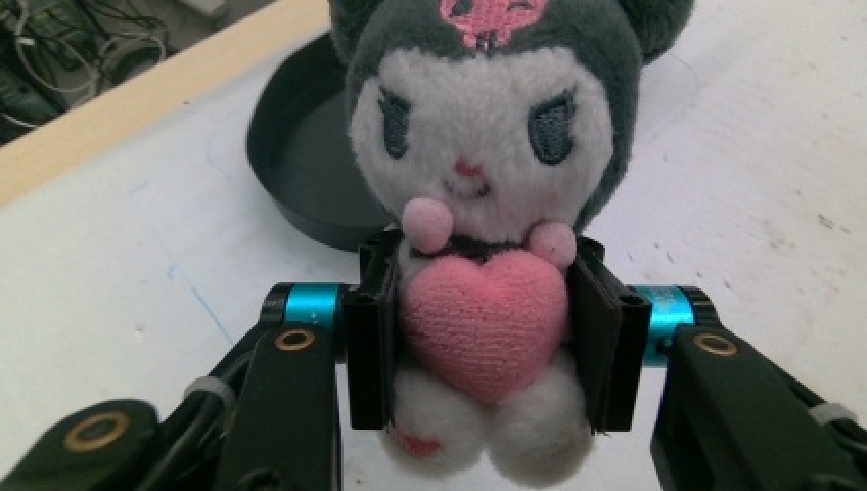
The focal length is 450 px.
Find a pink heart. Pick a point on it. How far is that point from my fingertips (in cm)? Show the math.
Where the fingertips would meet: pixel (471, 275), depth ≈ 11.4 cm
Pink heart: pixel (483, 311), depth ≈ 6.7 cm
Ahead = object depth - fingertip depth = 6.7 - 11.4 = -4.7 cm
Right of the fingertips ≈ -0.2 cm
Down from the fingertips ≈ 0.2 cm
Distance = √(ahead² + right² + down²) = √((-4.7)² + (-0.2)² + 0.2²) = 4.7 cm
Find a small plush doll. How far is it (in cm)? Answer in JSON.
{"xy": [491, 82], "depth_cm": 6.1}
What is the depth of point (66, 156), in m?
0.32
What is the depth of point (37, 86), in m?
1.19
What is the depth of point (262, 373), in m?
0.06
